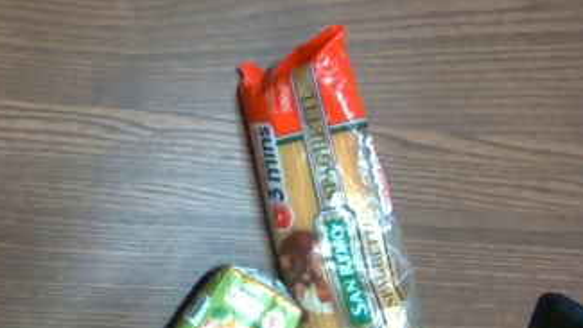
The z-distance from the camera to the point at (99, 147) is 38 centimetres.
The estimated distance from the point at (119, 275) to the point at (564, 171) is 36 centimetres.
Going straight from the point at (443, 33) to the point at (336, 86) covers 15 centimetres.
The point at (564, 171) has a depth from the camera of 50 centimetres.
